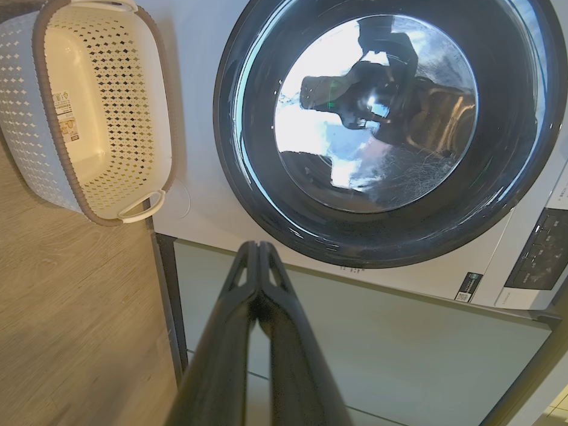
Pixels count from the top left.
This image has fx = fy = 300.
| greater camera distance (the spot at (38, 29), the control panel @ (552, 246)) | The control panel @ (552, 246) |
